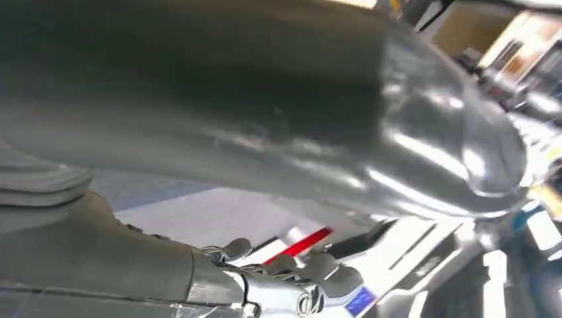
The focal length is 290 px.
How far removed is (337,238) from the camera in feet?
4.170

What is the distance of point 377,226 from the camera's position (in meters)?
1.234

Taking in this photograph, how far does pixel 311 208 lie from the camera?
135.3cm
